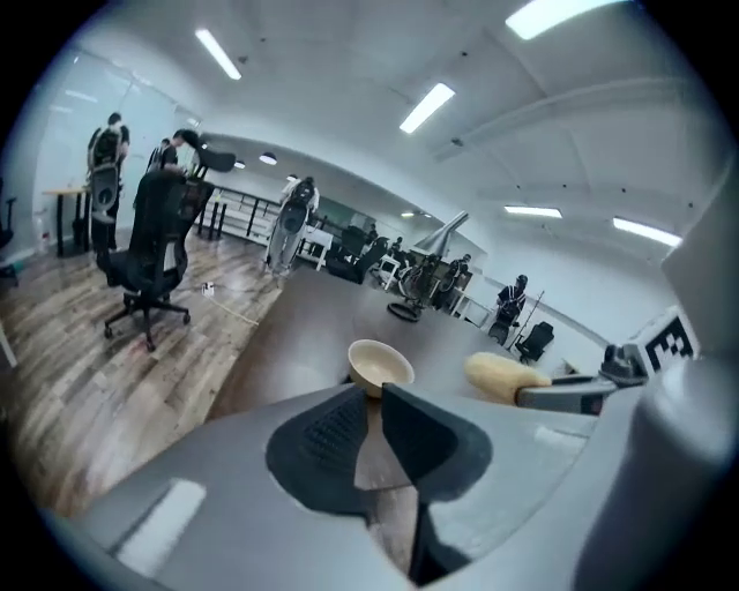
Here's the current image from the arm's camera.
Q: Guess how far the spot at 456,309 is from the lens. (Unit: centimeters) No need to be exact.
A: 441 cm
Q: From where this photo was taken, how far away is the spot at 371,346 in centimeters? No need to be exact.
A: 32 cm
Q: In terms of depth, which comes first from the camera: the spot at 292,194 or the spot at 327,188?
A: The spot at 292,194
